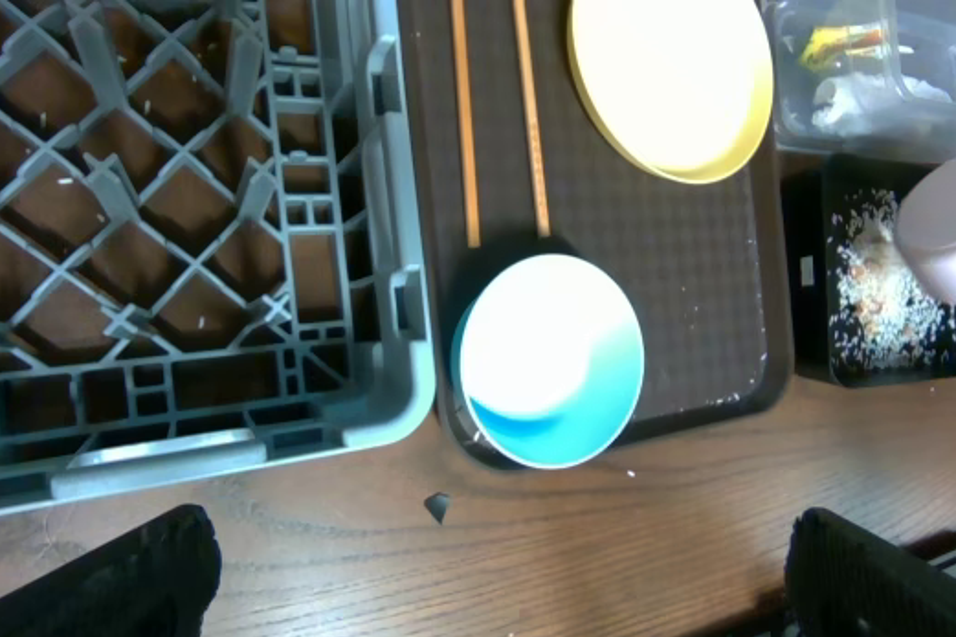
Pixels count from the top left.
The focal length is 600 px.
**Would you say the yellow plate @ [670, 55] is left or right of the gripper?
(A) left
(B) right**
B

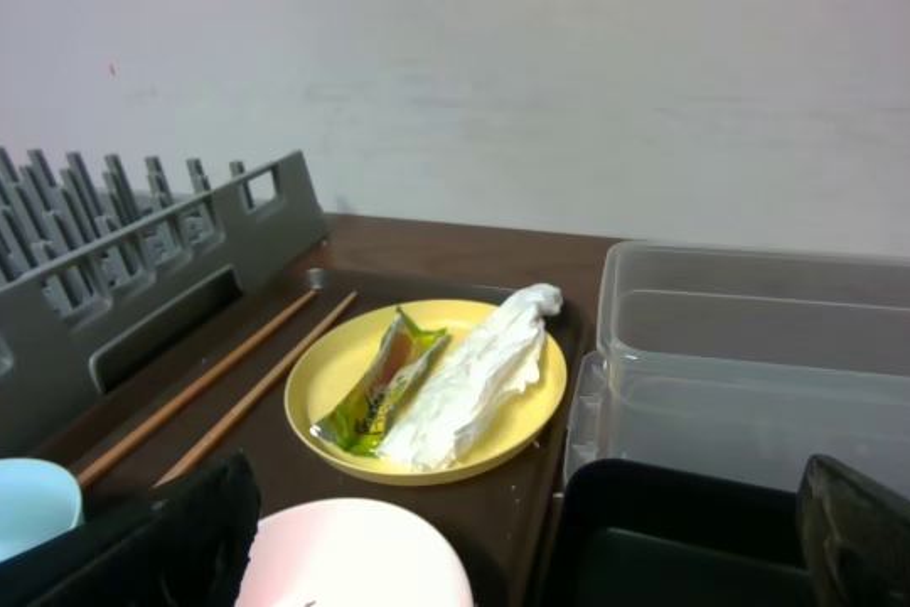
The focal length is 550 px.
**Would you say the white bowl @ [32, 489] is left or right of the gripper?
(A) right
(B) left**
B

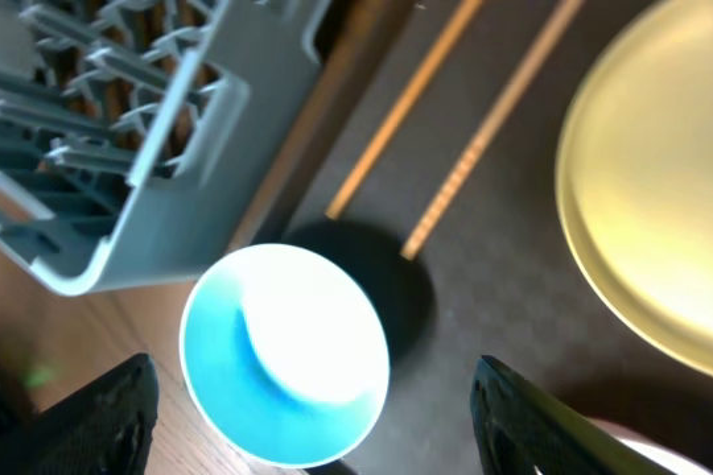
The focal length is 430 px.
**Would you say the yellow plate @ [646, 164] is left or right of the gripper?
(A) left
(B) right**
B

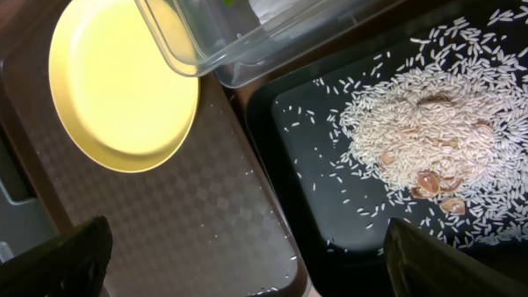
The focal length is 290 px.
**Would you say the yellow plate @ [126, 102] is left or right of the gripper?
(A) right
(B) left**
B

